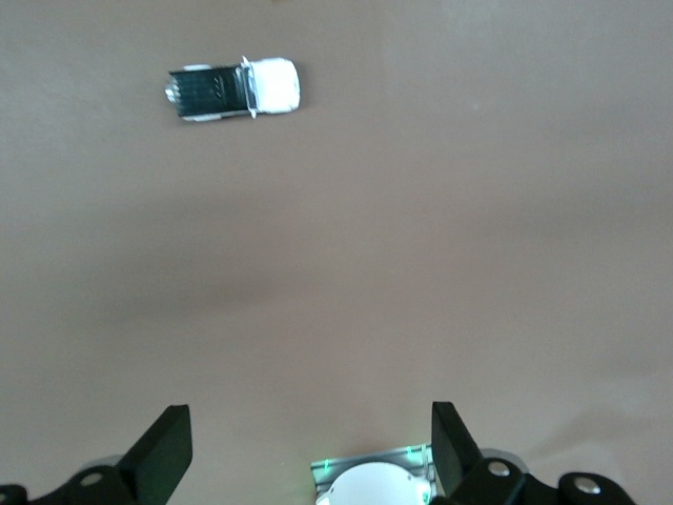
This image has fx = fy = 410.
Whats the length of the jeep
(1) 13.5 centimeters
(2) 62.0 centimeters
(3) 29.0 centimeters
(1)
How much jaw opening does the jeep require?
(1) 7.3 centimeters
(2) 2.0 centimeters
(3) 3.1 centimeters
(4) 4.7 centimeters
(4)
